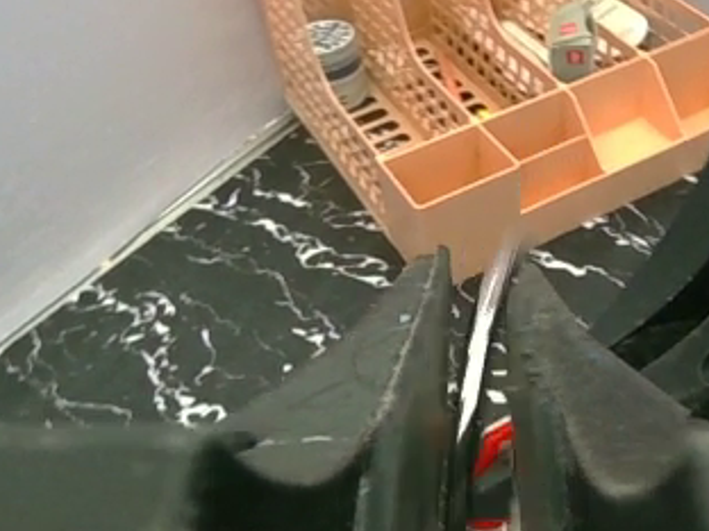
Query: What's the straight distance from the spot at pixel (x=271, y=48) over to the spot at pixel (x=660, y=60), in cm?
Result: 36
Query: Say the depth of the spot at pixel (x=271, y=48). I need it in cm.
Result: 84
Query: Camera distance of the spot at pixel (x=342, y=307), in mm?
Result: 676
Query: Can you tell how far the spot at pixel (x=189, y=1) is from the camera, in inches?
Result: 30
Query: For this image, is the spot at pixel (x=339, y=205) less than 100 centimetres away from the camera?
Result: Yep.
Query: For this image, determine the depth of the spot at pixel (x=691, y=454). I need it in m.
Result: 0.03
